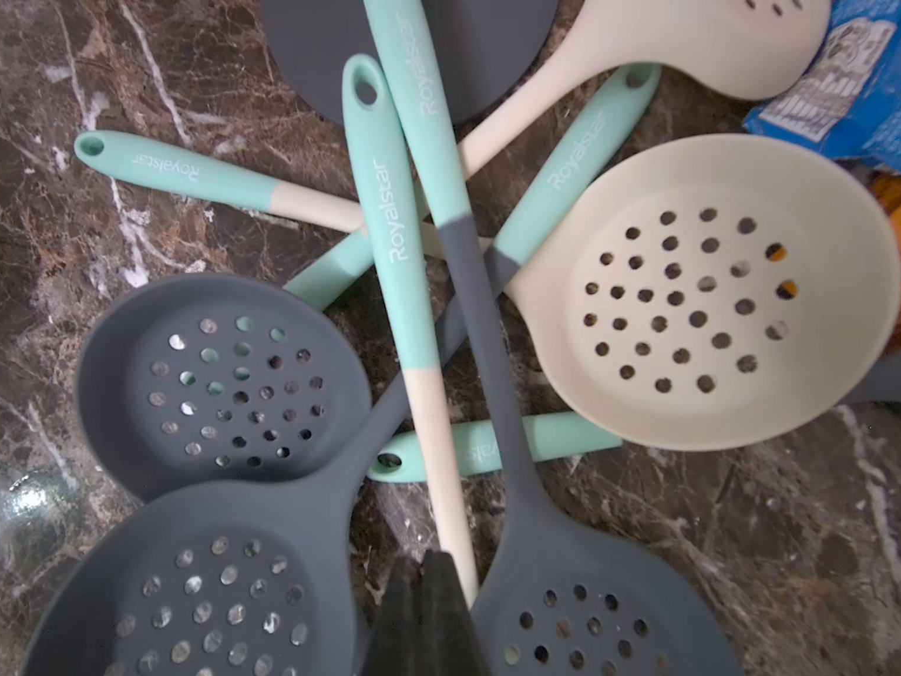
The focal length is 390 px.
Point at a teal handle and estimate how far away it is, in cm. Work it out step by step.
Position in the image: (399, 25)
Endpoints: (399, 115), (445, 101)
Apparent span = √((445 - 399)² + (115 - 101)²) = 48 px
Real span ≈ 1.7 cm
Distance from the camera = focal length · real span / apparent span = 390 · 1.7 / 48 = 13.8 cm
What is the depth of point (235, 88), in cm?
19.1
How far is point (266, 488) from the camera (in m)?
0.16
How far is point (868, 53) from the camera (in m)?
0.14
